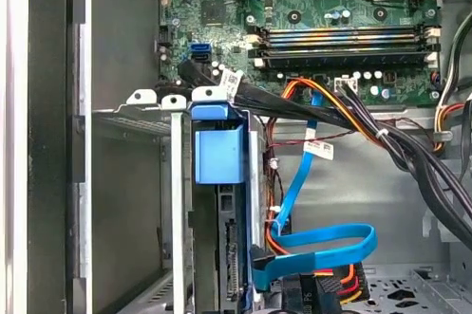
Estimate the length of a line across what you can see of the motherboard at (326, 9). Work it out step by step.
Actual size ≈ 24.3 cm
Endpoints: (159, 6), (437, 11)
Apparent size = √((437 − 159)² + (11 − 6)²) = 278 px
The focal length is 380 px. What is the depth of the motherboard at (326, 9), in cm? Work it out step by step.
Depth = focal length × actual size / apparent size = 380 × 24.3 / 278 = 33.2 cm
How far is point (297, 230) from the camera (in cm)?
33.9
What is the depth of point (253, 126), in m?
0.206
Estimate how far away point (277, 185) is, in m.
0.317
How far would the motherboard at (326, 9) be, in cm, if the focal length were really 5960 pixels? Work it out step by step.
Depth = focal length × actual size / apparent size = 5960 × 24.3 / 278 = 521.0 cm
